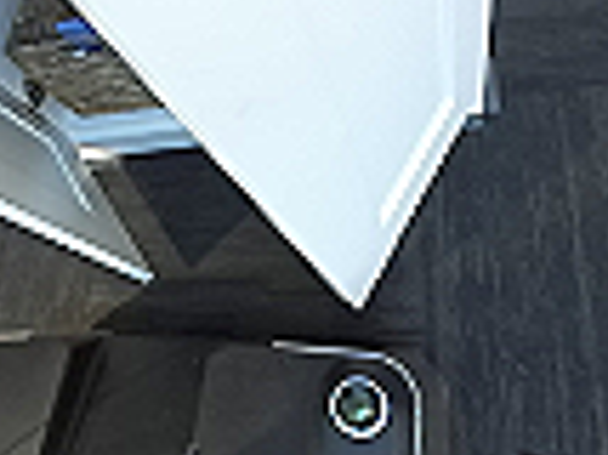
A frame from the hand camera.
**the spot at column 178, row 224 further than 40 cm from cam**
Yes.

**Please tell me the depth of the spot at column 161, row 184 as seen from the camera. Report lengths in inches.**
38.4 in.

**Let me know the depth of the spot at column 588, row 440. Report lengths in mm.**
662 mm.

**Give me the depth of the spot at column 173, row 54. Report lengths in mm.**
255 mm.

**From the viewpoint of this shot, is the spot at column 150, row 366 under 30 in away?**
Yes.

